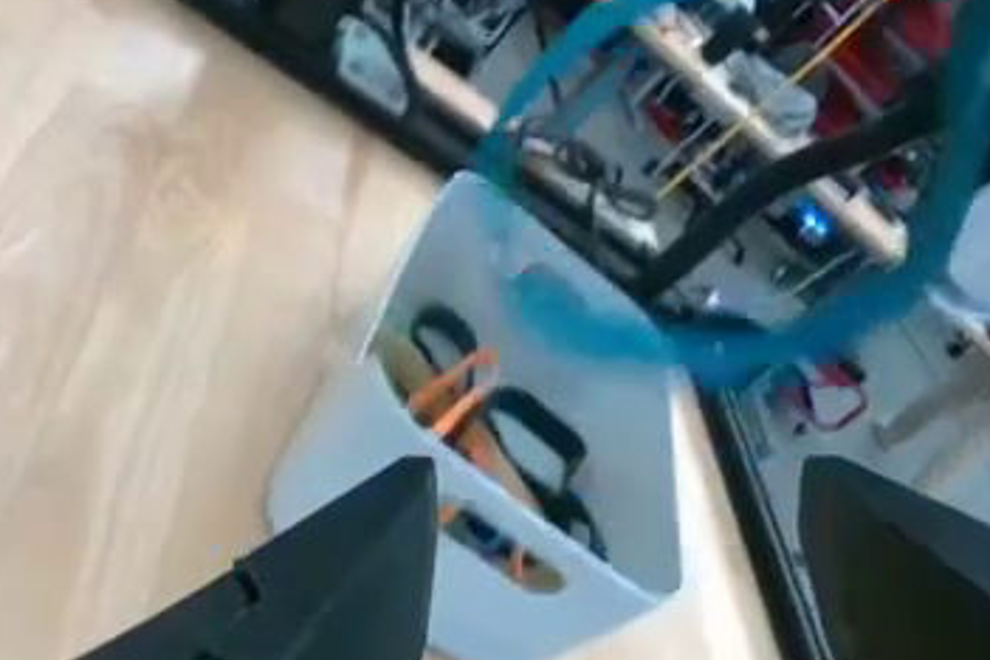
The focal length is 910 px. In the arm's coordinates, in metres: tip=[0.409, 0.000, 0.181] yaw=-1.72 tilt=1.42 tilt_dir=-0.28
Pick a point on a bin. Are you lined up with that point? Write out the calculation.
Bin: pixel (557, 554)
Going straight down, the gripper lands: below the picture
Offset right in the picture ≈ 0.091 m
Offset up in the picture ≈ 0.132 m
Picture right, in the arm's axes = (cos(yaw), sin(yaw)) = (cos(-1.72), sin(-1.72)) = (-0.149, -0.989)
Picture up, in the arm's axes = (-sin(yaw), cos(yaw)) = (0.989, -0.149)
Move = offset right * picture right + offset up * picture up = 0.091 * (-0.149, -0.989) + 0.132 * (0.989, -0.149) = (0.117, -0.110) m
Target = tip + move = (0.409, 0.000) + (0.117, -0.110) = (0.526, -0.110) m
Distance to move = sqrt(0.117^2 + (-0.110)^2) = 0.161 m
Lined up (within 0.02 m)? 0.161 >= 0.02, so no
